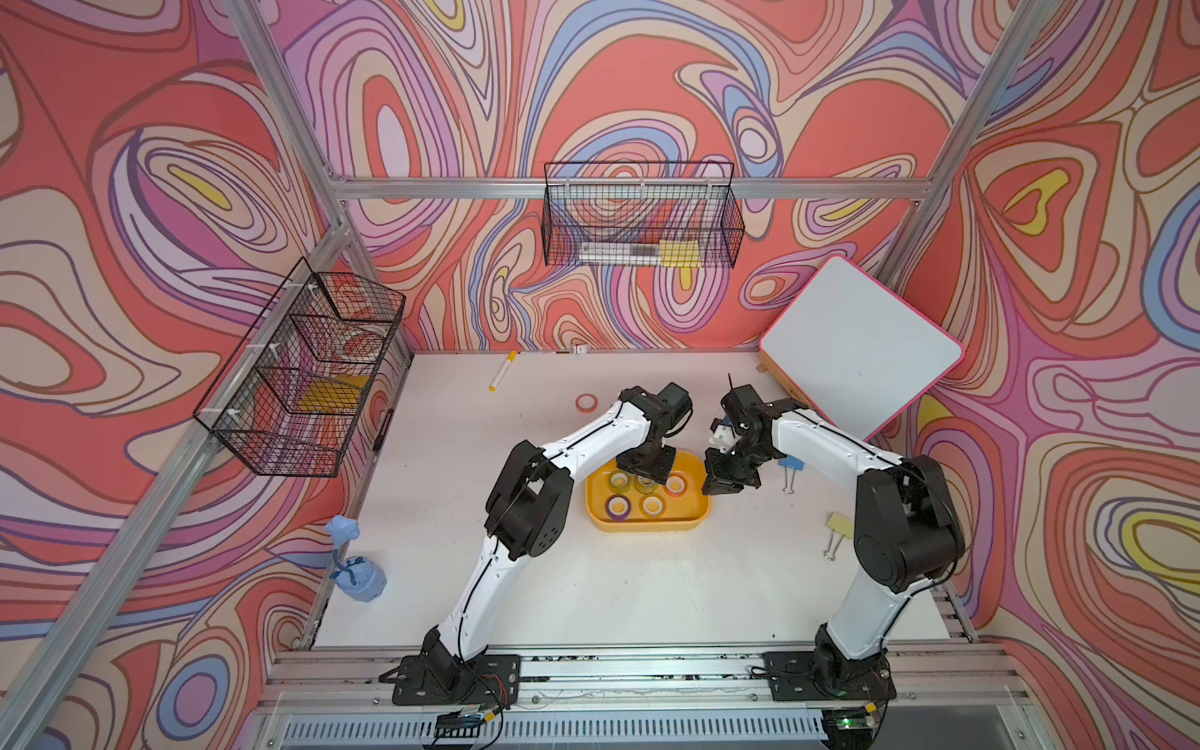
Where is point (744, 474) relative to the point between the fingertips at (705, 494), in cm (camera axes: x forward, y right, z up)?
-10.3, 4.5, 5.7
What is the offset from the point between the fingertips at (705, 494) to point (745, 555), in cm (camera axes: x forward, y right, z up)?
-1.6, 7.4, -11.5
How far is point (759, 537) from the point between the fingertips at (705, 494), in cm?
13.9
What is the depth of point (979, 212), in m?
0.81
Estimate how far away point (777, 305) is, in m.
1.15
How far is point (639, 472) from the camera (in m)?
0.85
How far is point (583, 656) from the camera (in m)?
0.78
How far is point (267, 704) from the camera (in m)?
0.74
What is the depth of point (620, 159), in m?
0.90
